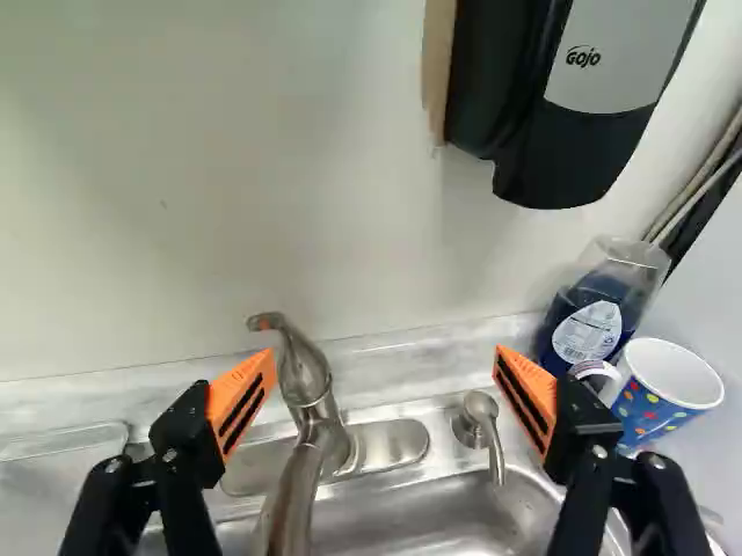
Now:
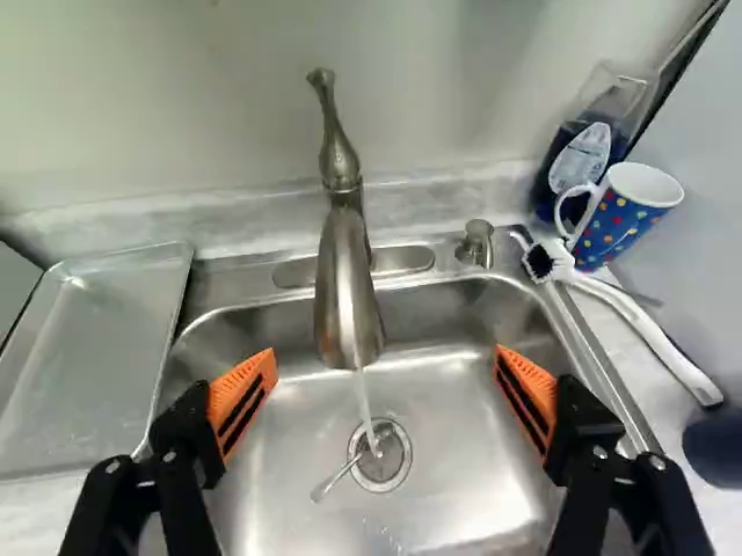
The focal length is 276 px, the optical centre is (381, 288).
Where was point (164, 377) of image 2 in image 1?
out of view
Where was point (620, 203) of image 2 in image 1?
[651, 399]
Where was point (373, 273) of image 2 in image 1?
[356, 471]
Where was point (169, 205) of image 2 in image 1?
[103, 386]
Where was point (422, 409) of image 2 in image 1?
out of view
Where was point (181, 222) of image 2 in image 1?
[116, 403]
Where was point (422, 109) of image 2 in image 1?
[405, 281]
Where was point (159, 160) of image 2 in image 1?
[95, 341]
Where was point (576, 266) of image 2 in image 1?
hidden
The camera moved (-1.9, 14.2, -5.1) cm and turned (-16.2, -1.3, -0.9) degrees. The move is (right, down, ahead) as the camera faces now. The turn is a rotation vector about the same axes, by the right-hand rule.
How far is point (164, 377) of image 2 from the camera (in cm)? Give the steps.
Same point in image 1: out of view, so can't triangulate
Depth ≈ 34.1 cm
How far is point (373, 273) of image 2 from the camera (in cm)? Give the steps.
Same point in image 1: (356, 471)
Lens distortion: small
Corrected for the turn = (356, 471) rotated by (16.2, 1.3, 0.9) degrees = (363, 374)
Shift in y = 374 - 273 = 101 px
Pixels from centre = 374 - 288 = 86 px
Depth = (focal length × move down - pixels from centre × move ahead) / shift = (276 × 14.2 - 86 × (-5.1)) / 101 = (3919.2 - (-438.6)) / 101 = 4357.8 / 101 = 43.1 cm
